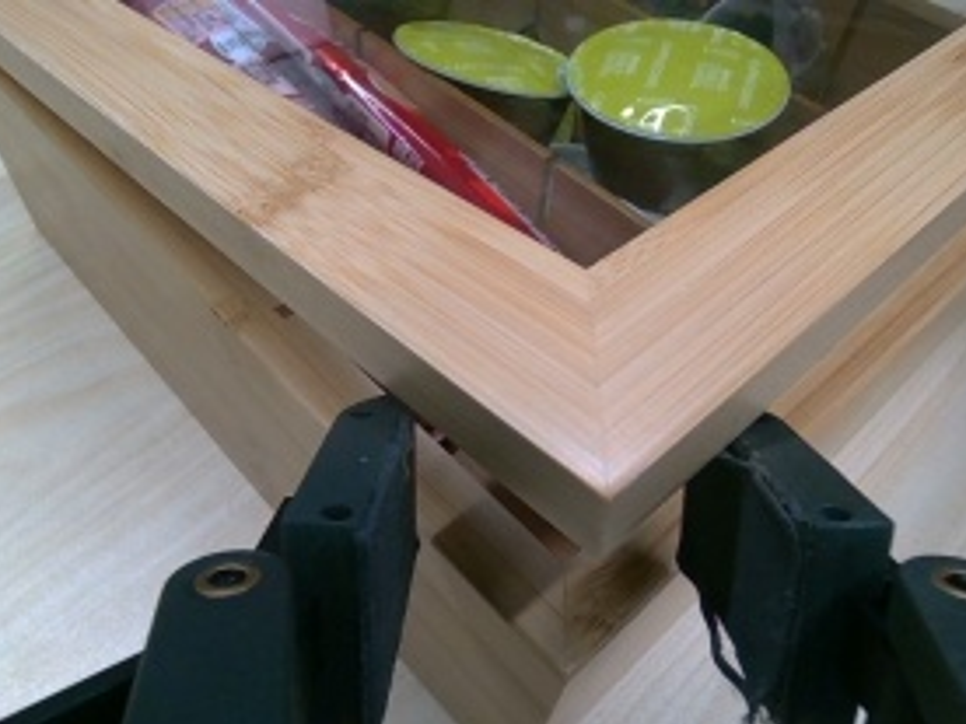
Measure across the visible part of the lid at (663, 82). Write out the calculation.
Actual span ≈ 5.3 cm
Edges: (568, 82), (789, 82)
Span in the image = 789 - 568 = 221 px
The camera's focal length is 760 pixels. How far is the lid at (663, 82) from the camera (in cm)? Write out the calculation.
Depth = focal length * actual span / span in the image = 760 * 5.3 / 221 = 18.2 cm
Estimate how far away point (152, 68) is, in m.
0.13
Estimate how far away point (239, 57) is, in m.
0.19
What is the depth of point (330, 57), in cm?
18.4
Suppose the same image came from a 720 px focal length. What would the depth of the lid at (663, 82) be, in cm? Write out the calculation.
Depth = focal length * actual span / span in the image = 720 * 5.3 / 221 = 17.3 cm
